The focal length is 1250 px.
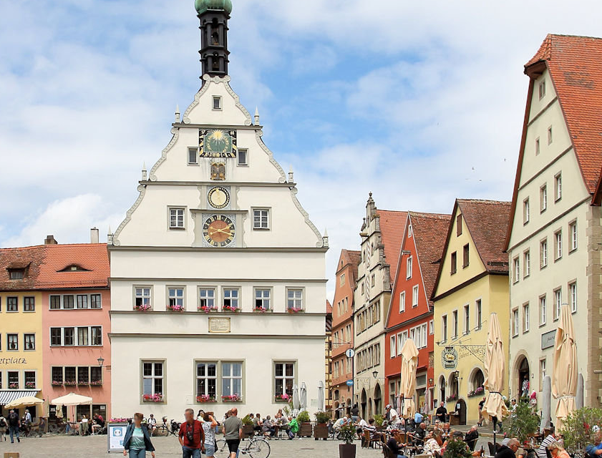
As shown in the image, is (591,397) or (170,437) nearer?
(591,397)

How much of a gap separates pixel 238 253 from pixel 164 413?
7.47m

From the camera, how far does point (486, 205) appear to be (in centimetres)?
5114

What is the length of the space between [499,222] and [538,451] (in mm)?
28513

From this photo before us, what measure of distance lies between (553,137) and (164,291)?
2028 cm

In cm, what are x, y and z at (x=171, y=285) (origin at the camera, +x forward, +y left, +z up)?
(5444, 559, -245)

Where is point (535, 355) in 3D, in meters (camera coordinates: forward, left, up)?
(42.64, -8.02, -4.32)

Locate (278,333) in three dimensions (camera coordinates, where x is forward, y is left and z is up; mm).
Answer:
(54604, 989, -4549)

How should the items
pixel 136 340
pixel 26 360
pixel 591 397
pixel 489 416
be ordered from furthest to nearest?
1. pixel 26 360
2. pixel 136 340
3. pixel 489 416
4. pixel 591 397

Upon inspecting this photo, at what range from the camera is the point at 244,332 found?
54.5 m

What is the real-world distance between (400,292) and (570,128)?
24.9 metres

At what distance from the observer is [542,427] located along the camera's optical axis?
37552mm

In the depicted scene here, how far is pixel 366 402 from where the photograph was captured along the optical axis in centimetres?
6952

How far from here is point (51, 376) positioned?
6431cm

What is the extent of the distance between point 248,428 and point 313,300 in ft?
33.8

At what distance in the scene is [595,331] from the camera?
36.9 m

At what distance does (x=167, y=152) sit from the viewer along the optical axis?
54978 mm

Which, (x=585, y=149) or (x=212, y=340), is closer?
(x=585, y=149)

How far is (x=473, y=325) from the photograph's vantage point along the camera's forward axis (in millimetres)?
49616

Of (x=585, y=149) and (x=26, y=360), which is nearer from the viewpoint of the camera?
(x=585, y=149)

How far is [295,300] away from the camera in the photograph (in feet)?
180

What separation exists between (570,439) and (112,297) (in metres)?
32.3

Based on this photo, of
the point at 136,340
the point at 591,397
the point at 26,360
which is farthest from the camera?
the point at 26,360
